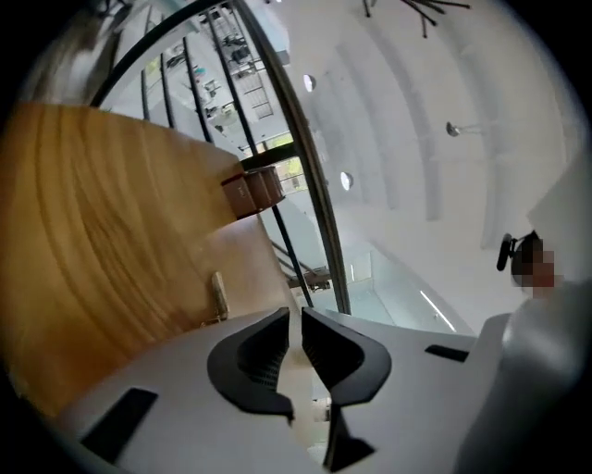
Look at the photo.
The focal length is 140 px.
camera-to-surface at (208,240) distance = 0.8 feet
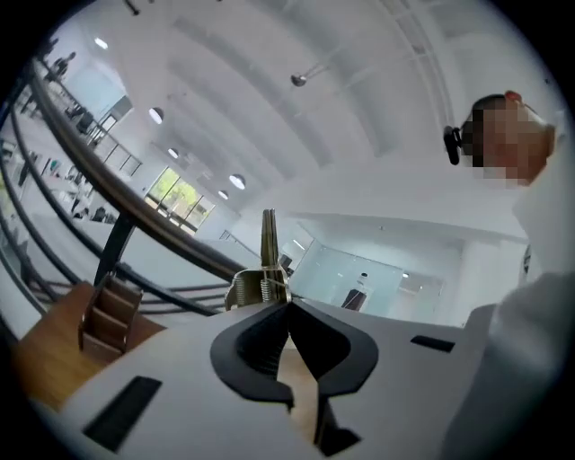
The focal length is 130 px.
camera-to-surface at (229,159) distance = 15.7 feet
